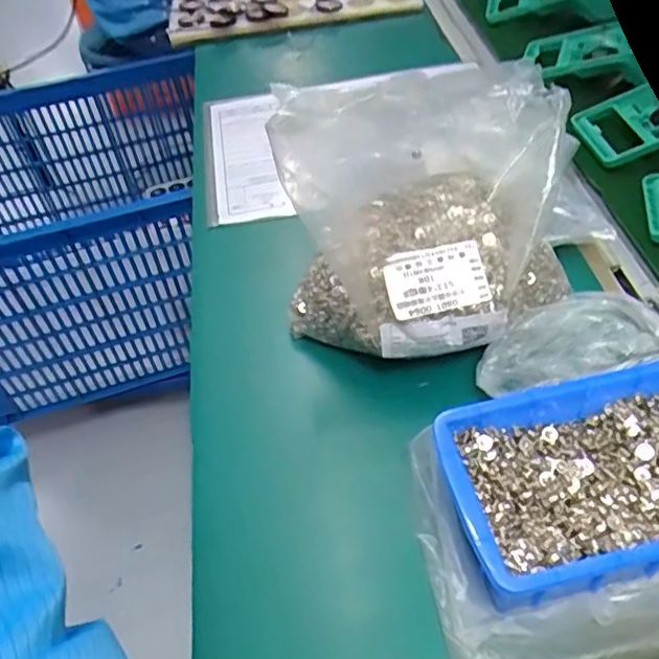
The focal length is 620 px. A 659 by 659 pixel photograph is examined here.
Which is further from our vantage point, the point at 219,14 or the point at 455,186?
the point at 219,14

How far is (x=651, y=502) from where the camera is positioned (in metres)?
0.315

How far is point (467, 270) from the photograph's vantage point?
371mm

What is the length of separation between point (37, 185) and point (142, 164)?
221 millimetres

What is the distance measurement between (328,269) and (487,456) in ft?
0.525

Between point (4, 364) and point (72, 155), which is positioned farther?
point (72, 155)

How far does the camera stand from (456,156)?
0.483 meters

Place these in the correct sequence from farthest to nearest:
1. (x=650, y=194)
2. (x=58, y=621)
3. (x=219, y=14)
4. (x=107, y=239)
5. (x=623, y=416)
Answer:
(x=107, y=239) → (x=219, y=14) → (x=650, y=194) → (x=623, y=416) → (x=58, y=621)

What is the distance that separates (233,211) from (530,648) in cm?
40.0

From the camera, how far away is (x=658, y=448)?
12.99 inches

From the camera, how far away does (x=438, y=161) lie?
477mm

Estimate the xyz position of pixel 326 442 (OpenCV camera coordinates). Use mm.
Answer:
(-2, 76, 415)

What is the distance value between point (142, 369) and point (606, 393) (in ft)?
3.058

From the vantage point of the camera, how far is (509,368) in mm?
382

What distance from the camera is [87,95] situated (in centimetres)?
113.6

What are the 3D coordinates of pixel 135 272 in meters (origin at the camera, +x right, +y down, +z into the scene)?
(-0.303, -0.089, 0.967)

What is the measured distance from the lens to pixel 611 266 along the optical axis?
0.467 metres

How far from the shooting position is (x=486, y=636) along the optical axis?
0.296 m

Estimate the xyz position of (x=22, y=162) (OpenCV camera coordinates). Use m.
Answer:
(-0.597, -0.324, 1.203)

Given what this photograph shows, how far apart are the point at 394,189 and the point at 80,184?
3.357 ft

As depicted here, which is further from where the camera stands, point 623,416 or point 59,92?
point 59,92

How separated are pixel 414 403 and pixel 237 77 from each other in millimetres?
614

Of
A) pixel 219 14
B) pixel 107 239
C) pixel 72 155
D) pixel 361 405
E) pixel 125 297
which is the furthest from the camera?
pixel 72 155
